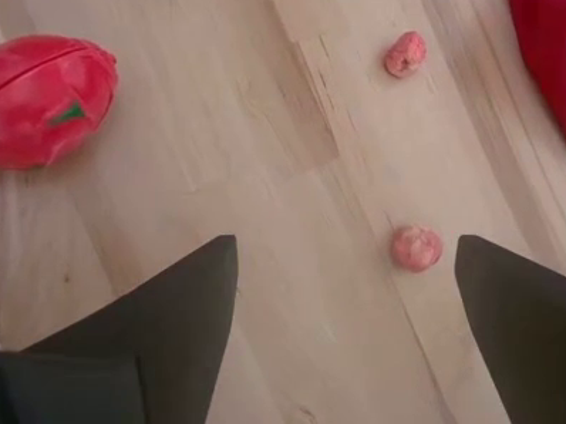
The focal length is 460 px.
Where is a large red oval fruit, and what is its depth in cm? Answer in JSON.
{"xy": [22, 110], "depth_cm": 16.5}
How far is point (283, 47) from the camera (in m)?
0.269
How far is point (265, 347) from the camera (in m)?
0.234
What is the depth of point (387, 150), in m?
0.289
